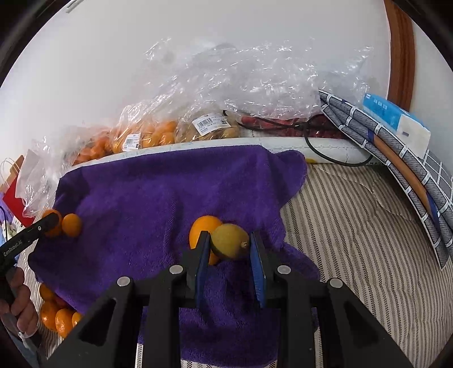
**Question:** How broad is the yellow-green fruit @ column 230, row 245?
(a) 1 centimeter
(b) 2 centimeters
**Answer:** b

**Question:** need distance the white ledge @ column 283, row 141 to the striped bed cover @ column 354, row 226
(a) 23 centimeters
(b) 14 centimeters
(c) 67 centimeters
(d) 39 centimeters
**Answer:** b

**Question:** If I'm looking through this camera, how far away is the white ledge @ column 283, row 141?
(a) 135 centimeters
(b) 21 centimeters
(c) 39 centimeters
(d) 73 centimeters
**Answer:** b

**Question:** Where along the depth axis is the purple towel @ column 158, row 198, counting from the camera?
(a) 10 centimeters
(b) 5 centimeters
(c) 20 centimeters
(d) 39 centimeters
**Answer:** c

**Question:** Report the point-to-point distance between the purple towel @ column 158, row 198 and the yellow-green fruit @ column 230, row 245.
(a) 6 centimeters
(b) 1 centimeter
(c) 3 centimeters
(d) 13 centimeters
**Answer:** d

